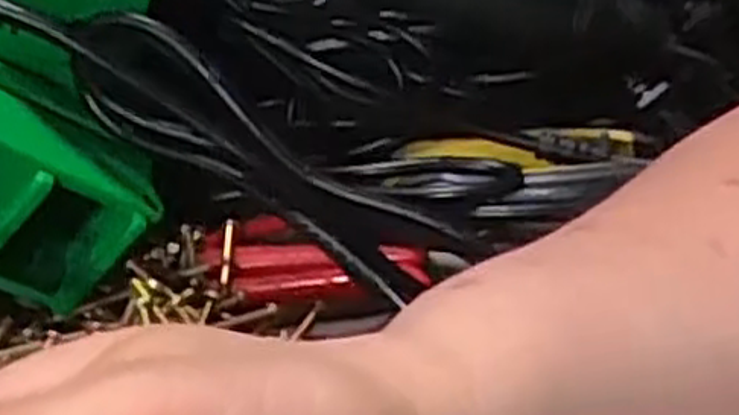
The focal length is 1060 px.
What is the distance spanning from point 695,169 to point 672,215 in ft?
0.130

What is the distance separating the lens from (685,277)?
24.2cm

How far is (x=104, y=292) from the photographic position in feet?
1.111

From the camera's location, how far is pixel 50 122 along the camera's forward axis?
0.318m

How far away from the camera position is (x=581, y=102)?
46.2 cm

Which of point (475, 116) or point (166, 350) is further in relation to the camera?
point (475, 116)

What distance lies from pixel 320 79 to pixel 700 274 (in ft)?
0.679

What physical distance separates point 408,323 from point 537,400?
0.029 meters

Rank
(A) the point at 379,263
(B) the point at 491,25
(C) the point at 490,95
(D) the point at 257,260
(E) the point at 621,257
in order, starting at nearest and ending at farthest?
(E) the point at 621,257 < (A) the point at 379,263 < (D) the point at 257,260 < (B) the point at 491,25 < (C) the point at 490,95

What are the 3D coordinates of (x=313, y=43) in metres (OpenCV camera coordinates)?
(-0.023, -0.069, 0.439)

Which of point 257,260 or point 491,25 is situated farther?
point 491,25

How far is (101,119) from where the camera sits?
0.332 meters

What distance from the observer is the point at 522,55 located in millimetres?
438

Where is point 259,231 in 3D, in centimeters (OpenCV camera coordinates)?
(-4.1, 0.9, 38.8)

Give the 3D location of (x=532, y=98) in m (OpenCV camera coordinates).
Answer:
(0.070, -0.047, 0.460)

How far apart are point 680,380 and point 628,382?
1.5 cm

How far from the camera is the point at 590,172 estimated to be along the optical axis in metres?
0.399

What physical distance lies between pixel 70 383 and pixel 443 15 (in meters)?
0.278

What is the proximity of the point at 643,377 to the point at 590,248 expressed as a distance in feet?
0.117

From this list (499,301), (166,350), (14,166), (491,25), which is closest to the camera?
(166,350)

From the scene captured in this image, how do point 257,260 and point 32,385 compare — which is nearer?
point 32,385

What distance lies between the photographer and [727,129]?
31.8 cm

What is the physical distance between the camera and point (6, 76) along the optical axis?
316 mm
